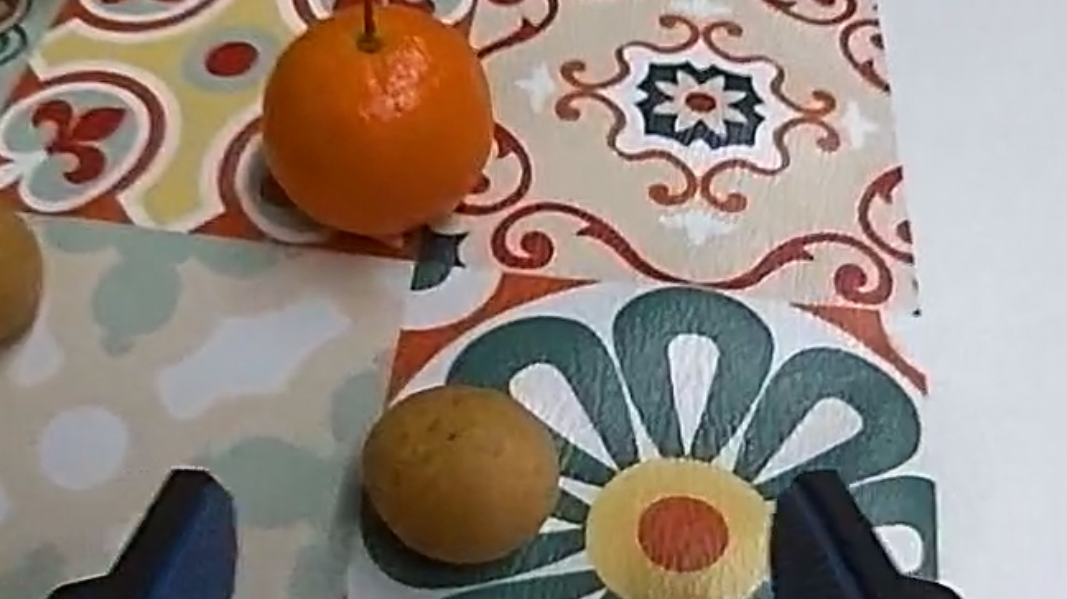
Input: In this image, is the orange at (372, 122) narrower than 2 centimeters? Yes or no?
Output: No
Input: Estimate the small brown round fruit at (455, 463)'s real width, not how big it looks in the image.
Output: It's about 2.7 centimeters across.
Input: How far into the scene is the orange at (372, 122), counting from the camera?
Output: Roughly 16.2 centimeters from the viewpoint.
